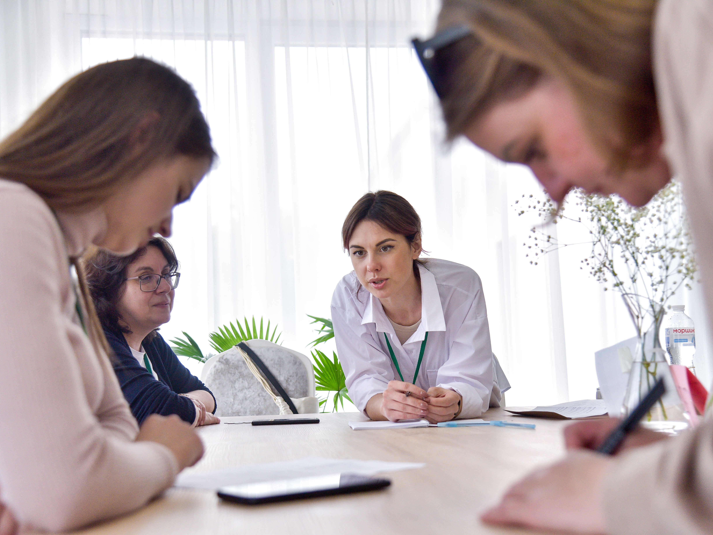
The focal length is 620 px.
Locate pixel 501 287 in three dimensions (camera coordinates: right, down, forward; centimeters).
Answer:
(105, 14, 442)

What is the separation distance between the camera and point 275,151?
4361mm

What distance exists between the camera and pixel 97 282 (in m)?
2.18

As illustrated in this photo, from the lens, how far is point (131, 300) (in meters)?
2.21

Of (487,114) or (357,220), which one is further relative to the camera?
(357,220)

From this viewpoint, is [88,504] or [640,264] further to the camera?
[640,264]

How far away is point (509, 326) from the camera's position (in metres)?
4.42

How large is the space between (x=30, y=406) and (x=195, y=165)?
48 centimetres

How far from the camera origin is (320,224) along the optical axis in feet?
14.4

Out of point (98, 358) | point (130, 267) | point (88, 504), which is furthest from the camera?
point (130, 267)

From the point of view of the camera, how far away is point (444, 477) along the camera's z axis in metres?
0.87

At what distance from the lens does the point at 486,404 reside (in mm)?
2176

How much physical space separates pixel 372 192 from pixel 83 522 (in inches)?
110

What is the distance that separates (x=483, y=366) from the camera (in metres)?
2.18

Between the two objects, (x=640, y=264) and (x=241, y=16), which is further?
(x=241, y=16)

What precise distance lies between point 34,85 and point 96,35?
0.54m

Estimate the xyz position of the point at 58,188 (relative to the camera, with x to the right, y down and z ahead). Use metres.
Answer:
(-0.40, -0.11, 0.83)

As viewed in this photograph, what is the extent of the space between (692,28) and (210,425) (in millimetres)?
1828

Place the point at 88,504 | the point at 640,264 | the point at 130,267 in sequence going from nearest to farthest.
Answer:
1. the point at 88,504
2. the point at 640,264
3. the point at 130,267

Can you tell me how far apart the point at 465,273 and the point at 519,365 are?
2.18m

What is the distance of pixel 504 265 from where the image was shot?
4439mm

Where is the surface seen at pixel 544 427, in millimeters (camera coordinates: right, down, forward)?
(454, 387, 1480)

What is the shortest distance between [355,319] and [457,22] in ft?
5.96
